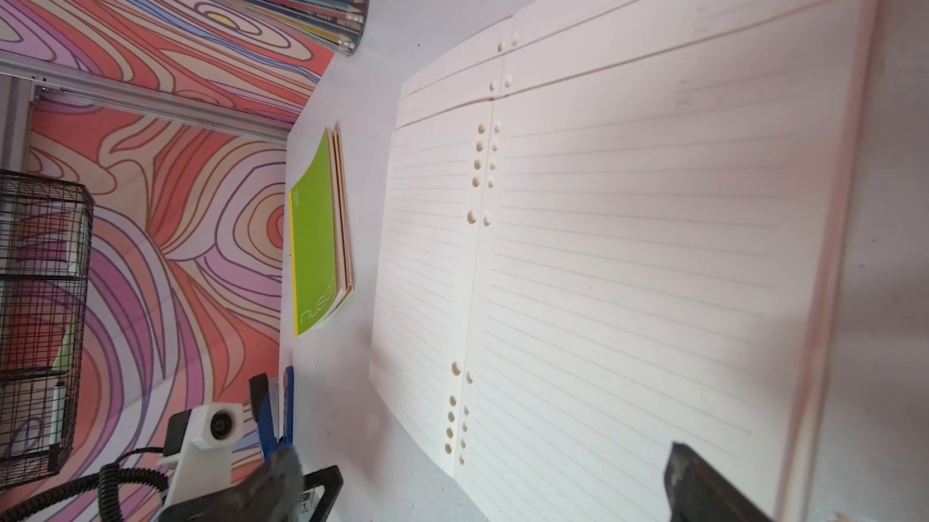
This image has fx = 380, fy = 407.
Input: For a student exercise: find the displacement, in the gripper frame, from the fingertips to the notebook at pixel <620, 159>.
Output: The notebook at pixel <620, 159> is 5.4 cm to the right, 5.1 cm up and 9.4 cm forward.
